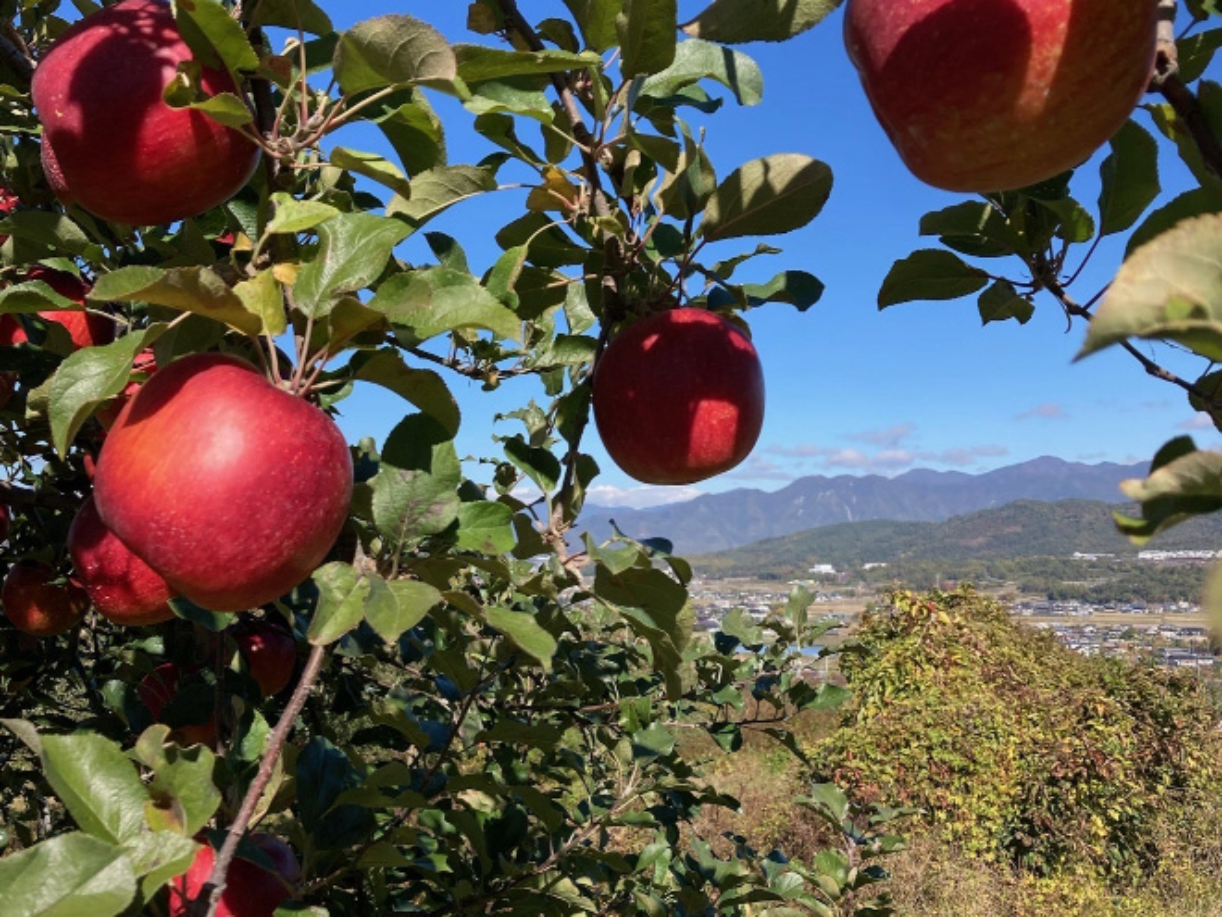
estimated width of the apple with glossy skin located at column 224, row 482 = 9.1 centimetres
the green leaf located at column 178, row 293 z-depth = 44.2 centimetres
